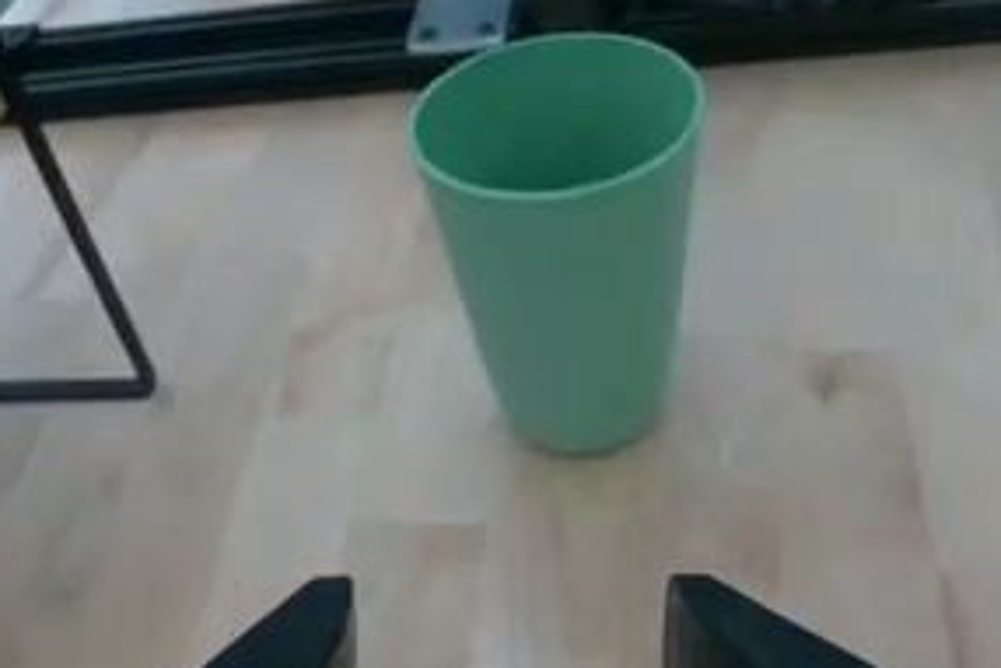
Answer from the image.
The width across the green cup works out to 0.07 m.
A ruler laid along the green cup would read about 0.13 m.
